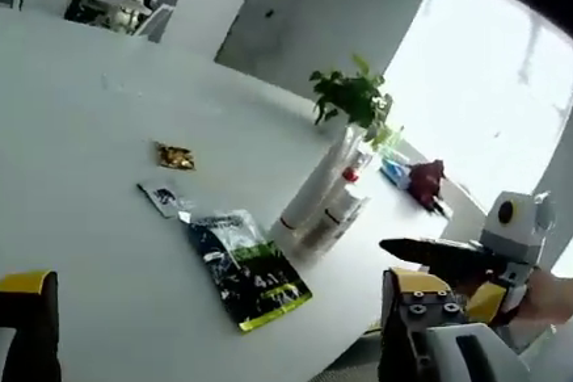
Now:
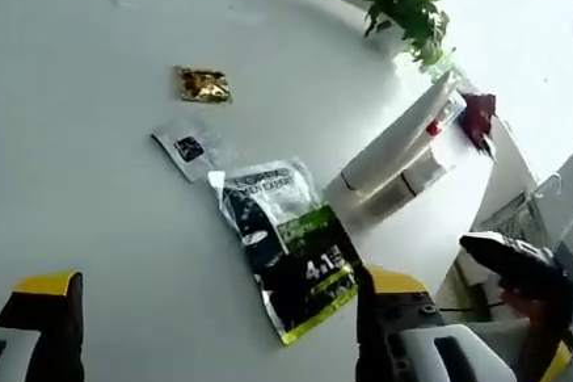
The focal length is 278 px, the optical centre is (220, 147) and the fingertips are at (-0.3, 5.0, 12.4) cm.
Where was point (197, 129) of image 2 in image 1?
[170, 185]
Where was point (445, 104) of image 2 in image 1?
[357, 155]
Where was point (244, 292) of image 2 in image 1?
[207, 292]
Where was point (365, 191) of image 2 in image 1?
[300, 230]
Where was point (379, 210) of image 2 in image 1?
[312, 242]
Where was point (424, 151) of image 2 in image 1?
[342, 191]
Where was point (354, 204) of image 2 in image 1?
[293, 241]
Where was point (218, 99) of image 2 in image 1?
[185, 167]
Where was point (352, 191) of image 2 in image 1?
[290, 230]
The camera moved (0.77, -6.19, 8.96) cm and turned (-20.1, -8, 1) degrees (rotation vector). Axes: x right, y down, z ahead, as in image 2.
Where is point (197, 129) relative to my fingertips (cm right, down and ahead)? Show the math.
In image 1: (170, 185)
Lens distortion: small
With the camera's turn undone = (170, 185) rotated by (20.1, 8, -1) degrees = (209, 87)
Shift in y = 87 - 129 = -42 px
Pixels from centre = 87 - 147 = -60 px
Depth = (focal length * move down - pixels from centre * move ahead) / shift = (278 * (-6.19) - (-60) * 8.96) / (-42) = (-1720.82 - (-537.6)) / (-42) = -1183.22 / (-42) = 28.2 cm
Right of the camera = (x - centre x) * depth / focal length = (197 - 220) * 28.2 / 278 = -2.3 cm
Down from the camera = (y - centre y) * depth / focal length = (129 - 147) * 28.2 / 278 = -1.8 cm
Offset = (right, down, depth) - fingertips = (-2.3, -1.8, 28.2) - (-0.3, 5.0, 12.4) = (-2.0, -6.8, 15.8) cm
Between the fingers? no
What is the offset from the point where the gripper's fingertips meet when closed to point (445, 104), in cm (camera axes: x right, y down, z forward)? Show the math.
In image 1: (357, 155)
Lens distortion: too large to triangulate
Depth: about 20.2 cm
Right of the camera: about 21.8 cm
Down from the camera: about -4.2 cm
Offset = (right, down, depth) - fingertips = (21.8, -4.2, 20.2) - (-0.3, 5.0, 12.4) = (22.1, -9.2, 7.8) cm
Between the fingers? no
